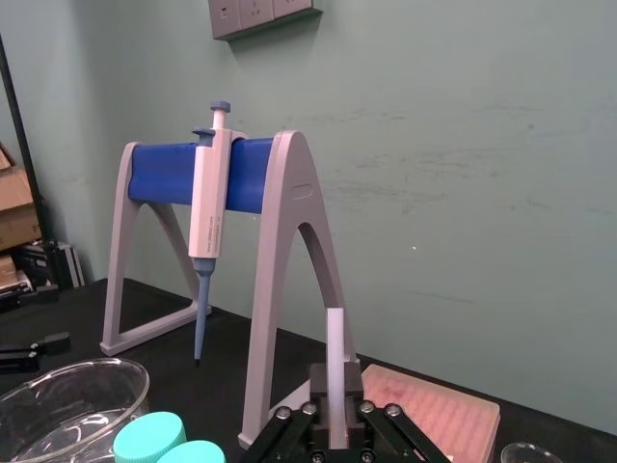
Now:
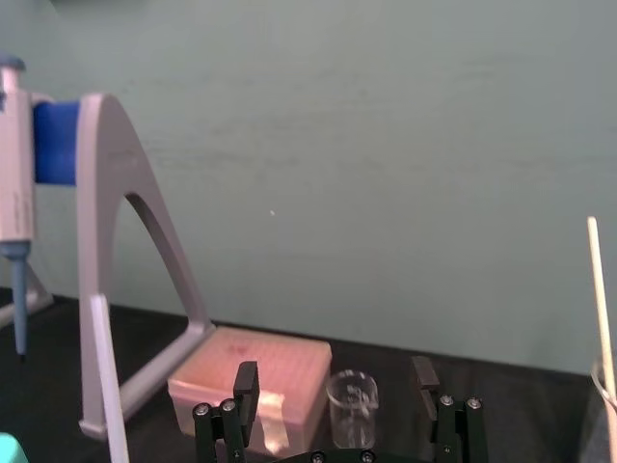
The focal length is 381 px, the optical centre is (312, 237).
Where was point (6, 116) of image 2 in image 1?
[212, 151]
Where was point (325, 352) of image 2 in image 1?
[494, 414]
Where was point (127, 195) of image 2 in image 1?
[300, 224]
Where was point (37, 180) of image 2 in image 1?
[226, 207]
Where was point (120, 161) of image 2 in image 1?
[299, 193]
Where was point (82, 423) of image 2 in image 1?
[240, 436]
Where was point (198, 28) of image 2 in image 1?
[357, 68]
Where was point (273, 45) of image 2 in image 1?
[432, 80]
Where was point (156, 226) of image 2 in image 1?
[321, 255]
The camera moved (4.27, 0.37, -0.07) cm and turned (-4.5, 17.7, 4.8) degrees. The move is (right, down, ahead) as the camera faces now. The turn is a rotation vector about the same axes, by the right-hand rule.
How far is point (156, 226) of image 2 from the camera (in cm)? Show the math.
Same point in image 1: (321, 255)
Lens distortion: small
Without the rotation = (321, 255) rotated by (4.5, -17.7, -4.8) degrees = (201, 229)
Disparity in x = 201 - 156 = 45 px
Pixels from centre = 201 - 312 = -111 px
Depth = (focal length * move right - pixels from centre * move ahead) / disparity = (381 * 4.27 - (-111) * (-0.07)) / 45 = (1626.87 - 7.77) / 45 = 1619.1 / 45 = 36.0 cm
